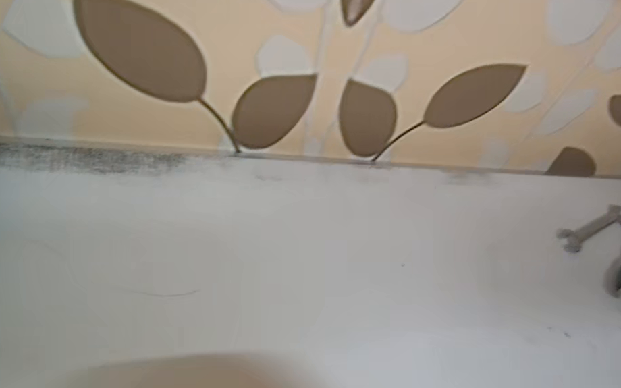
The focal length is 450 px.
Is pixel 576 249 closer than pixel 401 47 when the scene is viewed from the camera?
No

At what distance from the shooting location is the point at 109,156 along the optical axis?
431 mm

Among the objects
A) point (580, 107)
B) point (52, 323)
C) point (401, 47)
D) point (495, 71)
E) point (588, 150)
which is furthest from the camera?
point (588, 150)

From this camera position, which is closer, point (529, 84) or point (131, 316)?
point (131, 316)

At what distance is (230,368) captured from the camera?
0.333 meters

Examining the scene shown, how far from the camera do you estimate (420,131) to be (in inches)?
21.06

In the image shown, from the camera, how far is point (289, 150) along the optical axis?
0.512m

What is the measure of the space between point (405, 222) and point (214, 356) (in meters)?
0.241

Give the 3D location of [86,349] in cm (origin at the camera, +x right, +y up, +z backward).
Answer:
(-15.6, -10.4, -31.8)

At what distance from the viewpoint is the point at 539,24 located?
18.35 inches

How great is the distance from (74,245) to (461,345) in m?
0.339

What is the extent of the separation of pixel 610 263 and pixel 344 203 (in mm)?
345

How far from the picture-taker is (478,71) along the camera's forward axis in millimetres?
493

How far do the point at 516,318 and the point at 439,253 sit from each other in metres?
0.100

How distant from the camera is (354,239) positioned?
0.445m

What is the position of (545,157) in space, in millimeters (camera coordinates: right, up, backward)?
(325, 45, -615)

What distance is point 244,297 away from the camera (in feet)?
1.232

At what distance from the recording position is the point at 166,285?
0.365m

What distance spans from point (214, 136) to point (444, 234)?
0.851ft

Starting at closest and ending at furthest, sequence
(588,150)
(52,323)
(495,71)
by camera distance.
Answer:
1. (52,323)
2. (495,71)
3. (588,150)

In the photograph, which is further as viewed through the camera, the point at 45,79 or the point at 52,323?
the point at 45,79

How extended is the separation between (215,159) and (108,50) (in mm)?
119

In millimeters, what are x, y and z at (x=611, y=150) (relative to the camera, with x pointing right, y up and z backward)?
(434, 58, -635)
